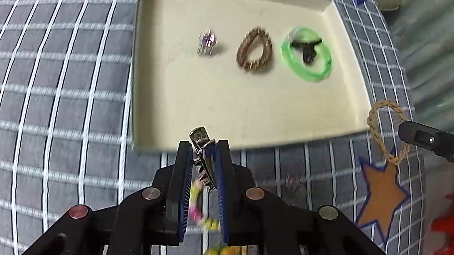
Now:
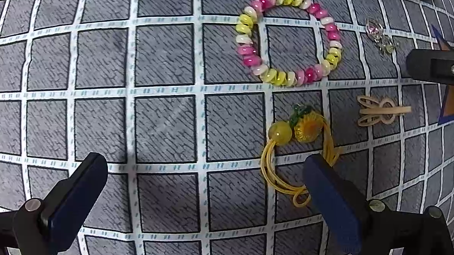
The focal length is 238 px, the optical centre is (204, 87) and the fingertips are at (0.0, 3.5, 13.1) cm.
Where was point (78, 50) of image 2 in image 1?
[84, 197]
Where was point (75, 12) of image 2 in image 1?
[79, 167]
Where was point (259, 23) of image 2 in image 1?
[203, 190]
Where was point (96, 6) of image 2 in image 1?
[94, 167]
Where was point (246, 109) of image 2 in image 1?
[190, 242]
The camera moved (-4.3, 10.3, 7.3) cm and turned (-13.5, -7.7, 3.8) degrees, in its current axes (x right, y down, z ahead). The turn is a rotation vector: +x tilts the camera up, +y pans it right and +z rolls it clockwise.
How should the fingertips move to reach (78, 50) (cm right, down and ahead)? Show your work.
Same point in image 1: (84, 197)
Lens distortion: too large to triangulate
Depth by eye ≈ 14.0 cm
Right of the camera ≈ -8.3 cm
Down from the camera ≈ -2.4 cm
From the fingertips = (right, down, depth) - fingertips = (-8.3, -2.4, 14.0) - (0.0, 3.5, 13.1) = (-8.3, -5.9, 0.9) cm
Between the fingers? no
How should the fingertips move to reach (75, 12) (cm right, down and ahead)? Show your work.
Same point in image 1: (79, 167)
Lens distortion: too large to triangulate
Depth by eye ≈ 14.4 cm
Right of the camera ≈ -9.1 cm
Down from the camera ≈ -5.3 cm
From the fingertips = (right, down, depth) - fingertips = (-9.1, -5.3, 14.4) - (0.0, 3.5, 13.1) = (-9.1, -8.8, 1.3) cm
Between the fingers? no
